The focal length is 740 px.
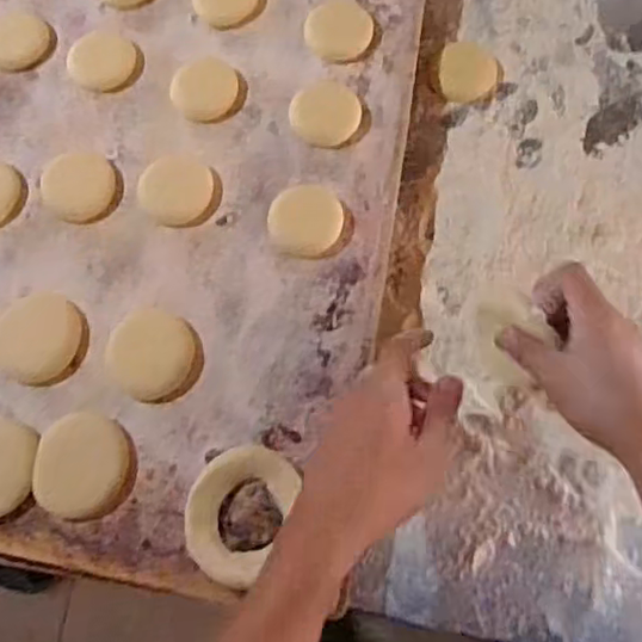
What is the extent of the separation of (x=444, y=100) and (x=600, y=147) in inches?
5.64

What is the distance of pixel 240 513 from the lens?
21.48 inches

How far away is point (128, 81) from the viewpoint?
0.631m

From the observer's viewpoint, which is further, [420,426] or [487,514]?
[487,514]

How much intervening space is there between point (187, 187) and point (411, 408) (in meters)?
0.265

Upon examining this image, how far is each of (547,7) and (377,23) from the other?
0.579ft

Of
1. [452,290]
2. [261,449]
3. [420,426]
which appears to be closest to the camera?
[420,426]

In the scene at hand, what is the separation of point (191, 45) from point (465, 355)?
1.187ft

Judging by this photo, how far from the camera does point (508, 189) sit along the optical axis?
63.7cm

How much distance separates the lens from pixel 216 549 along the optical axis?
0.536 meters

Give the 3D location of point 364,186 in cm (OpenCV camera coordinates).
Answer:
(3.6, -11.3, 60.2)

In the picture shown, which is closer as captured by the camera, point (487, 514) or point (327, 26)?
point (487, 514)

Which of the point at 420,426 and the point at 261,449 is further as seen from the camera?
the point at 261,449

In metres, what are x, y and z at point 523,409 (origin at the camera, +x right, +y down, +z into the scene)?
(0.154, 0.063, 0.595)

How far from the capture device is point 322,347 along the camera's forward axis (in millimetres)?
571

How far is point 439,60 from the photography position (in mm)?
666

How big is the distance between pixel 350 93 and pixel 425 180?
0.334ft

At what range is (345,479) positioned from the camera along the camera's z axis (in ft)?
1.434

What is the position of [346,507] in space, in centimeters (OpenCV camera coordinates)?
(1.3, 9.7, 43.1)

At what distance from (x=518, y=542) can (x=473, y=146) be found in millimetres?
321

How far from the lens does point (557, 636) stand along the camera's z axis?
55.0 centimetres

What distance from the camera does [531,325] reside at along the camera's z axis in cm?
51.1

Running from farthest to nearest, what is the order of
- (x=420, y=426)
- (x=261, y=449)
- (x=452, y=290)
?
(x=452, y=290), (x=261, y=449), (x=420, y=426)
